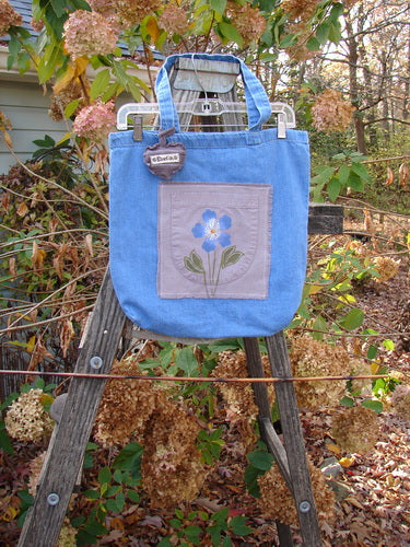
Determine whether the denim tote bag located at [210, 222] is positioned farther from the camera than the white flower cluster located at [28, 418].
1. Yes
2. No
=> 2.
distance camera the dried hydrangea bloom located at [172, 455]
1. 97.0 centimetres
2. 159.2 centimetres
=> 2.
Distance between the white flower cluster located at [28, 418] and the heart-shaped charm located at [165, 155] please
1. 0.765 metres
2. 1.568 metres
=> 1.
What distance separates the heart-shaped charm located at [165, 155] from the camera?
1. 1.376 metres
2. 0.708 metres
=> 1.
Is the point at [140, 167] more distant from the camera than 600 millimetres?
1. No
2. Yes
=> 2.
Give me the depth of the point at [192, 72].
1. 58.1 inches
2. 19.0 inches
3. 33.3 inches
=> 1.
